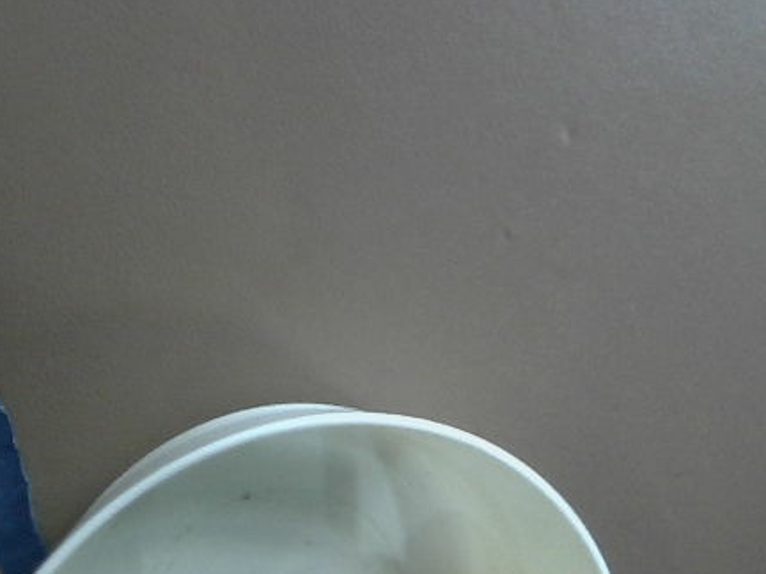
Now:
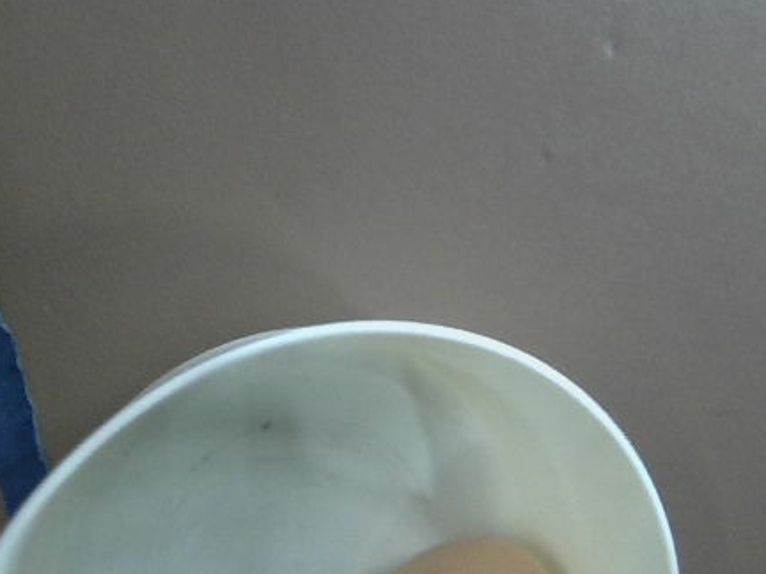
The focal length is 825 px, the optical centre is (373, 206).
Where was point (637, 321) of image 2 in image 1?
[596, 387]
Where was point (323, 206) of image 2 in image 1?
[299, 288]
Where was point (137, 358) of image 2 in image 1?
[124, 435]
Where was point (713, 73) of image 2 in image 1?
[665, 154]
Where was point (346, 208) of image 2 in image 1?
[320, 289]
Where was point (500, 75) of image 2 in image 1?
[464, 162]
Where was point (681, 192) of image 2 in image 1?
[636, 265]
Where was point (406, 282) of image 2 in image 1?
[378, 357]
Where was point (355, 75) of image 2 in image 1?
[328, 166]
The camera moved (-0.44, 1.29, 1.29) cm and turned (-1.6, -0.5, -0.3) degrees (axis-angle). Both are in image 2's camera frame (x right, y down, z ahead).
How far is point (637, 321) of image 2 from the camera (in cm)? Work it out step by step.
Same point in image 1: (596, 387)
Lens distortion: small
Corrected for the turn = (596, 387) rotated by (1.6, 0.5, 0.3) degrees = (602, 365)
Parallax in y = 365 − 321 = 44 px
Pixels from centre = 365 − 206 = 159 px
Depth = (focal length × move down − pixels from centre × move ahead) / parallax = (825 × 1.29 − 159 × 1.29) / 44 = (1064.25 − 205.11) / 44 = 859.14 / 44 = 19.5 cm
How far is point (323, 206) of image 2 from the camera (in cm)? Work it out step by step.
Same point in image 1: (299, 288)
Lens distortion: small
Corrected for the turn = (299, 288) rotated by (1.6, 0.5, 0.3) degrees = (306, 264)
Parallax in y = 264 − 206 = 58 px
Pixels from centre = 264 − 206 = 58 px
Depth = (focal length × move down − pixels from centre × move ahead) / parallax = (825 × 1.29 − 58 × 1.29) / 58 = (1064.25 − 74.82) / 58 = 989.43 / 58 = 17.1 cm
